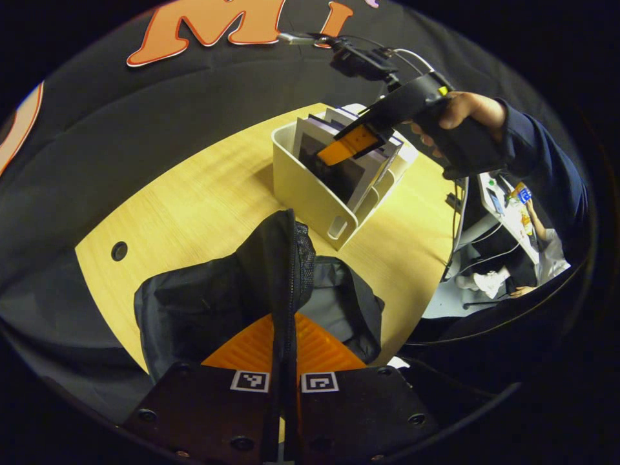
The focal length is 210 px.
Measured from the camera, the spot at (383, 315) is 403 millimetres away.
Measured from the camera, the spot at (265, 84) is 450 millimetres away.
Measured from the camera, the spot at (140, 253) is 369 millimetres away.
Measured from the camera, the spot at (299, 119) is 302 millimetres away.
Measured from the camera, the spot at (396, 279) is 449 millimetres away.
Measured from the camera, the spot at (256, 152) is 564 millimetres away.
